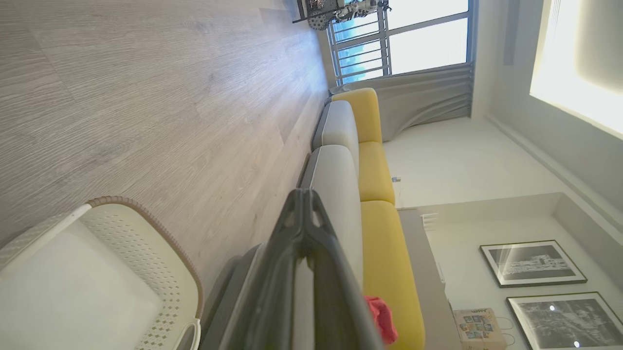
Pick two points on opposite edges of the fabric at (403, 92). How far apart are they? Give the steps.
Real size: about 80.8 cm
Edge pixels: (400, 74), (410, 126)
Apparent size = sqrt((410 - 400)^2 + (126 - 74)^2) = 53 px
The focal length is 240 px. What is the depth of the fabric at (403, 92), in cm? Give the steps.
Distance = focal length * real size / apparent size = 240 * 80.8 / 53 = 365.9 cm
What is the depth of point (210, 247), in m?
0.724
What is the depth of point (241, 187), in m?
0.937
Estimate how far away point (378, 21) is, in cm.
348.1
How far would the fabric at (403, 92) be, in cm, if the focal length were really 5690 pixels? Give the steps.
Distance = focal length * real size / apparent size = 5690 * 80.8 / 53 = 8674.6 cm
